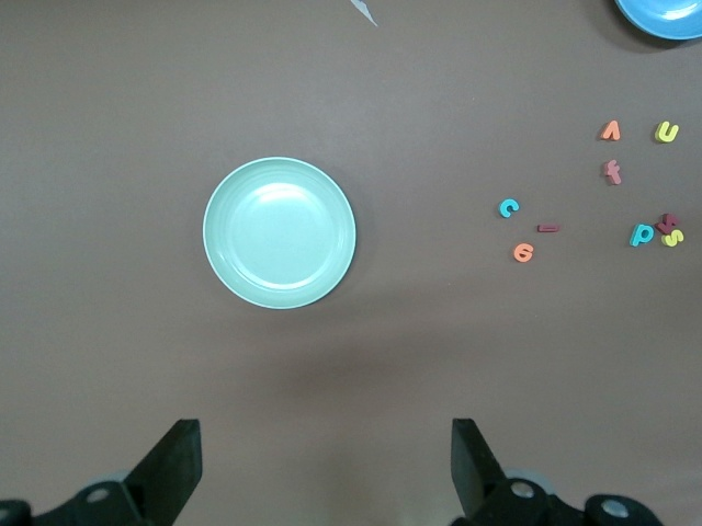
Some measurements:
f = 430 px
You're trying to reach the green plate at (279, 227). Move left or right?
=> Left
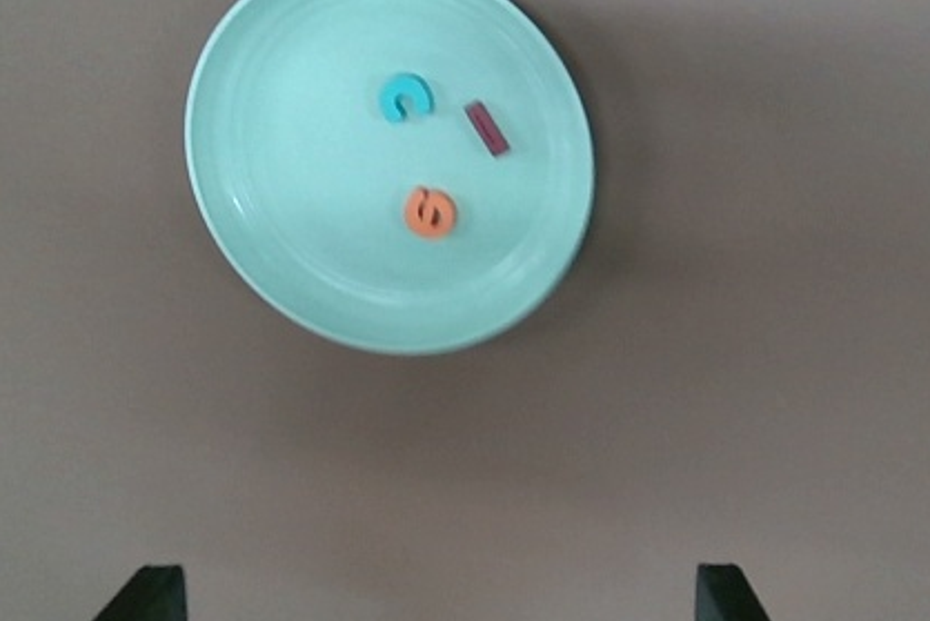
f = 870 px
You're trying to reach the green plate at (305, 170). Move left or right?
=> Left
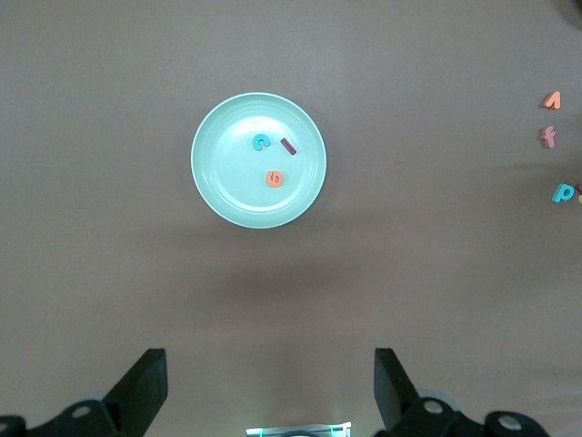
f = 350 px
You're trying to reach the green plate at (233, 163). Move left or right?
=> Left
